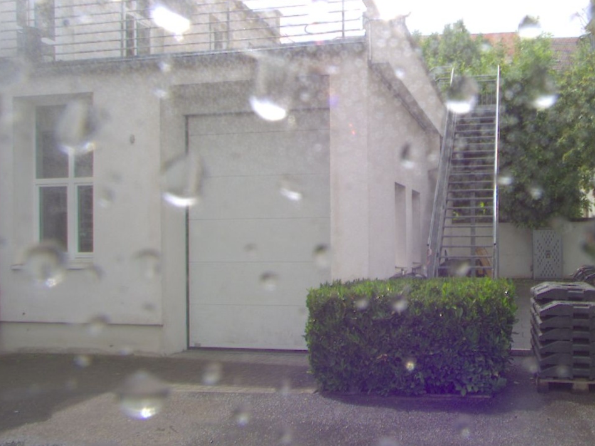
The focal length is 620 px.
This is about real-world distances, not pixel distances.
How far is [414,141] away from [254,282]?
4.36 metres

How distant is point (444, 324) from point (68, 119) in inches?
287

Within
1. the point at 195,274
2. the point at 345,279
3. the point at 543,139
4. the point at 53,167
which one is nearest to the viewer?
the point at 345,279

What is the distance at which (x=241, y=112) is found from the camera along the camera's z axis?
9.19m

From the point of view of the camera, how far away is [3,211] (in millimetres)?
9754

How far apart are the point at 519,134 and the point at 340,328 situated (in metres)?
13.8

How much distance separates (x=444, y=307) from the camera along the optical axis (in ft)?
18.3

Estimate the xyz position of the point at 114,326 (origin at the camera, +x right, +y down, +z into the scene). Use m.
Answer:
(-2.54, 1.41, 9.16)

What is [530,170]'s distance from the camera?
56.0 ft

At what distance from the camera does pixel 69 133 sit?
1118 cm

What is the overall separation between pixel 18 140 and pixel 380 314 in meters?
6.65

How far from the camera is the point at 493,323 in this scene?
18.5 feet

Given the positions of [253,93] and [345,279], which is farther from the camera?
[253,93]

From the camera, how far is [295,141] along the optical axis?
9.02 metres

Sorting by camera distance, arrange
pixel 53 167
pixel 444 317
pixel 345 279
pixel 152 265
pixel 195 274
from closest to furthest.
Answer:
pixel 444 317, pixel 345 279, pixel 152 265, pixel 195 274, pixel 53 167

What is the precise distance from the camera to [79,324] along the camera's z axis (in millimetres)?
9360

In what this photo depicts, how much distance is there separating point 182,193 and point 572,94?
860cm

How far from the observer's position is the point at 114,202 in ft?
30.0

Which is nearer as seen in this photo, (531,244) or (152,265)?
(152,265)

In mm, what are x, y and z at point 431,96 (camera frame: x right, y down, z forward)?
(2655, -2406, 11957)

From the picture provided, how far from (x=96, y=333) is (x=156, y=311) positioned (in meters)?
1.04

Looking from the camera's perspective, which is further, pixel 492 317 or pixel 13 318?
pixel 13 318

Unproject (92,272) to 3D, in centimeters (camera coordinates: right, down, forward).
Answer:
(-285, 68, 922)
